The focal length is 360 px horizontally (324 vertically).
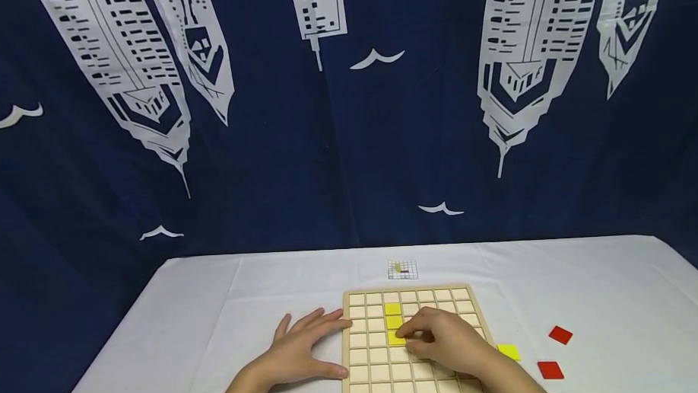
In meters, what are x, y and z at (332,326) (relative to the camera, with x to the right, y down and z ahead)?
(-0.025, 0.220, 0.535)

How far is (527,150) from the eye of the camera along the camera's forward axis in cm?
59.5

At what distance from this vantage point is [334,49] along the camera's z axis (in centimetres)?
52.8

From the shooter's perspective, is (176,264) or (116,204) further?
(176,264)

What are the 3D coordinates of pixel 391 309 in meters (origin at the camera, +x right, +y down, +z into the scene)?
(0.070, 0.206, 0.578)

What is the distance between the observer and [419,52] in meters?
0.531

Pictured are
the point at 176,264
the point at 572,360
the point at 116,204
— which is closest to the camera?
the point at 572,360

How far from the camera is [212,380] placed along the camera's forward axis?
0.489m

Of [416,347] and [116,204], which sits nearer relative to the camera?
[416,347]

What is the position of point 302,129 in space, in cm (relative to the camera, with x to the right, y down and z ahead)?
(-7.3, -11.5, 58.6)

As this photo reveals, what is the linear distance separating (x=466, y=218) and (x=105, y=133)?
0.635m

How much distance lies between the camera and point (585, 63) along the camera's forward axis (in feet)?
1.642

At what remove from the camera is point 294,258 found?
73.1 centimetres

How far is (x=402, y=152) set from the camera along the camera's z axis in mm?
623

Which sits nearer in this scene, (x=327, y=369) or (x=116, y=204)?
(x=327, y=369)

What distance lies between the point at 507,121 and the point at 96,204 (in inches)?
26.35

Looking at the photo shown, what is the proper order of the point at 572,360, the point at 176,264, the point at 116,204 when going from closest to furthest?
the point at 572,360
the point at 116,204
the point at 176,264

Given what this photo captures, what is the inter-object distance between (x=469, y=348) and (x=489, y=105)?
391mm

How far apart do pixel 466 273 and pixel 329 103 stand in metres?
0.402

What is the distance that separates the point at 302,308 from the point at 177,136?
0.378 m

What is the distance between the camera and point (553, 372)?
46.0 cm

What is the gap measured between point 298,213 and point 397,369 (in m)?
0.347

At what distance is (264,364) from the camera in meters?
0.445
